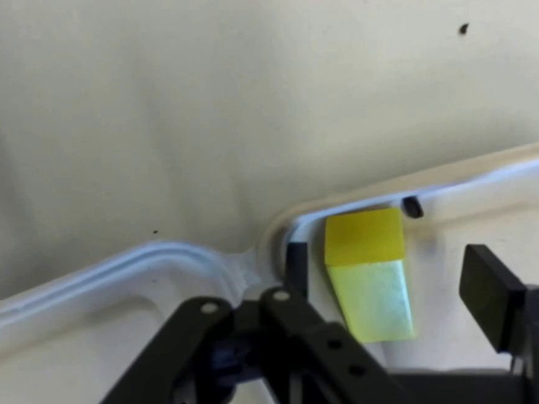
Question: For my lab report, what is the width of the yellow block? (in inches) A rough figure will do. Number only.
Answer: 1

Question: Check the length of the yellow block. (in inches) A rough figure will do. Number only.
Answer: 2

Question: What distance is the yellow block from the camera at? (in inches) A rough figure will do. Number only.
Answer: 7

